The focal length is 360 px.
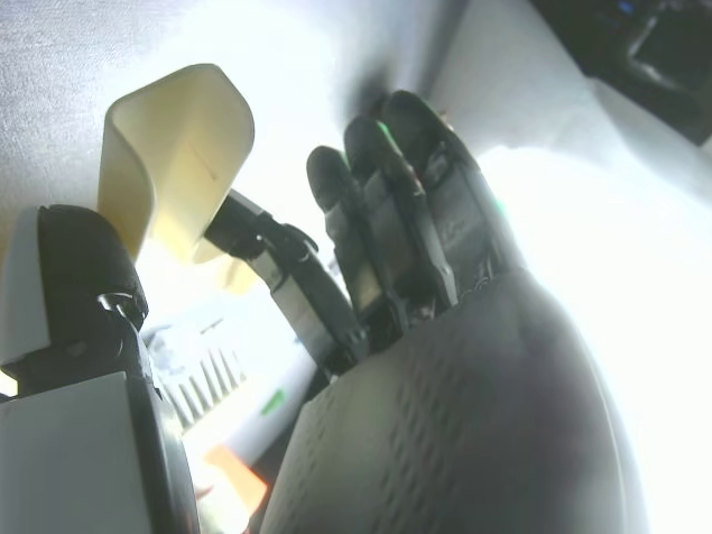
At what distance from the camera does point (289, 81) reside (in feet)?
0.692

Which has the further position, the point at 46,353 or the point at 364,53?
the point at 364,53

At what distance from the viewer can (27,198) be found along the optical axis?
137mm

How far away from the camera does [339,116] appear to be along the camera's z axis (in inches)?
10.58

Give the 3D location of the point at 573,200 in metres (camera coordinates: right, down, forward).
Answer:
(0.199, -0.061, 0.324)

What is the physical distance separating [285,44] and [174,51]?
6.2cm

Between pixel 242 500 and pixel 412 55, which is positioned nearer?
pixel 412 55

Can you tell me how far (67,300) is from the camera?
0.255 feet

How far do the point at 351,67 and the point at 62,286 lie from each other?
223 millimetres

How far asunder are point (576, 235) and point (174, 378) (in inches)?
14.48

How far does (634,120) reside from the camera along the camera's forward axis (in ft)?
0.934

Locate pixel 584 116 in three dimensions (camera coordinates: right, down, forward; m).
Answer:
(0.181, -0.120, 0.280)

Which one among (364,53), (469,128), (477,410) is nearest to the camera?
(477,410)

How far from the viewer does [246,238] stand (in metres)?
0.131

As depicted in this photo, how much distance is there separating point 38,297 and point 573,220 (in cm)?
38.2

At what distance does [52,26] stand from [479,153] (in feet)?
1.048

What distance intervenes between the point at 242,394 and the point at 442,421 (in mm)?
305

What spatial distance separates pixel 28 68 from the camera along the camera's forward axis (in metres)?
0.116

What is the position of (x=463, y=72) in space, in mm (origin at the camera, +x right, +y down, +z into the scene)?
(98, -178, 331)

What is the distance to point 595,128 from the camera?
0.279 m

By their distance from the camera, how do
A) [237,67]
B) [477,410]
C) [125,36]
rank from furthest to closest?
[237,67], [125,36], [477,410]

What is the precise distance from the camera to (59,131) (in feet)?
0.440
